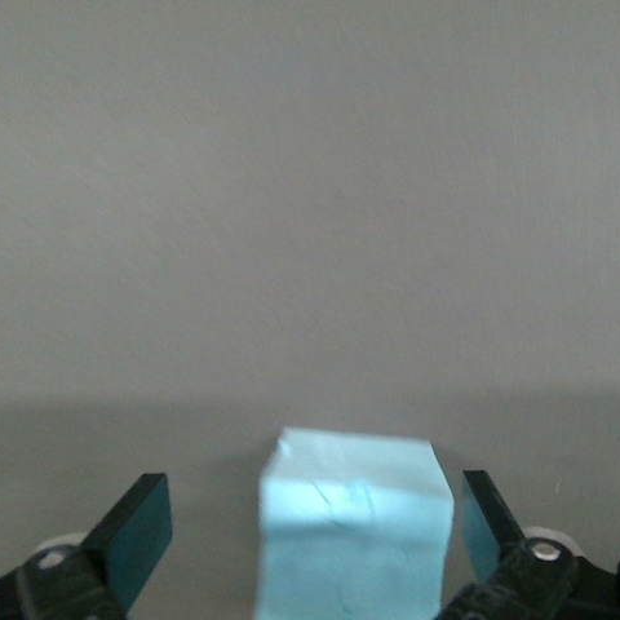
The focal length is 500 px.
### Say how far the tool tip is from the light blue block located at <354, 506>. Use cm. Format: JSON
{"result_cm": 1.3}

